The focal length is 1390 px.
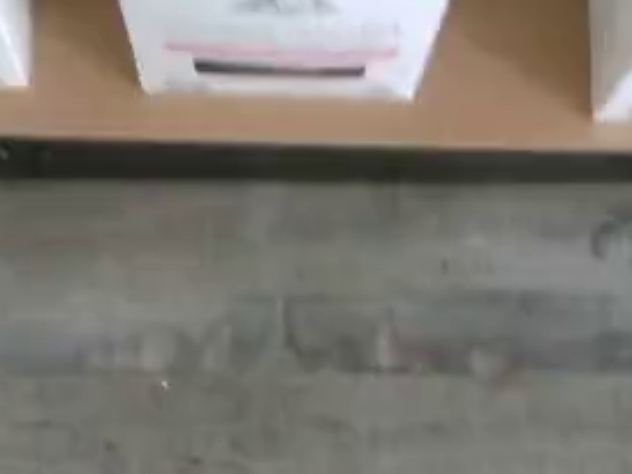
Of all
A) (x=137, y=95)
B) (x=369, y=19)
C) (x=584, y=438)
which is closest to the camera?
(x=369, y=19)

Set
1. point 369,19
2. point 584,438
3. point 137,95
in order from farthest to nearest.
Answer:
point 584,438
point 137,95
point 369,19

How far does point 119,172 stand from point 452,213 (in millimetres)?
163

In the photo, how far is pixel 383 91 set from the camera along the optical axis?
2.003 feet

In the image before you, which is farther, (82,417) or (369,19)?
(82,417)

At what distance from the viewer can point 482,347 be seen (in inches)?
26.38

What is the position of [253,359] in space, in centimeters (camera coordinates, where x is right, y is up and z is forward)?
(-3.0, -5.8, 66.3)

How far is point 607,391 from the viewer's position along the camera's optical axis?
0.667 meters

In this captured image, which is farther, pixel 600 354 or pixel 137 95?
pixel 600 354

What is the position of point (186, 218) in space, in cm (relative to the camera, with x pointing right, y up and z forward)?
(-6.3, 0.9, 68.0)

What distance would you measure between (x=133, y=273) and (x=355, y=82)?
15.2 cm

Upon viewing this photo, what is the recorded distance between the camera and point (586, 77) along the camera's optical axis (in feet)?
2.067

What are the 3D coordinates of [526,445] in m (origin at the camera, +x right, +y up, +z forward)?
(0.100, -0.098, 0.659)

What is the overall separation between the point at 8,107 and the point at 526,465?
289mm

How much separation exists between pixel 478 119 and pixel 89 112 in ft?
0.559

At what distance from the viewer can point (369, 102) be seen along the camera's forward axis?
621mm

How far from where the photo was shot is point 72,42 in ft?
2.045

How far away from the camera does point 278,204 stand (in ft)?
2.244

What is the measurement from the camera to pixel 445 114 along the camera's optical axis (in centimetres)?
62.4

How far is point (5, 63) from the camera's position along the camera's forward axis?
59.1cm

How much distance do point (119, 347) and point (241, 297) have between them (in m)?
0.064

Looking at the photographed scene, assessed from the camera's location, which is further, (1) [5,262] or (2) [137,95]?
(1) [5,262]

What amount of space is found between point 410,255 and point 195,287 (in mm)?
106
